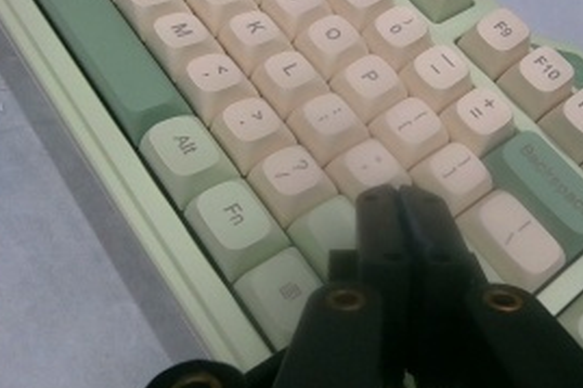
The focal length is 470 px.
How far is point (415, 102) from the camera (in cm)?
13.7
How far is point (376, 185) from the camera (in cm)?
12.3
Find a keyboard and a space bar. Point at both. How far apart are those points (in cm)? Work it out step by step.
Keyboard: pixel (269, 81), depth: about 13.4 cm
Space bar: pixel (141, 98), depth: about 12.5 cm
Difference across the image: about 3.3 cm
Depth difference = 13.4 - 12.5 = 0.9 cm
Straight-line distance = sqrt(difference across the image^2 + depth difference^2) = sqrt(3.3^2 + 0.9^2) = 3.4 cm
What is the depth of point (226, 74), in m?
0.132
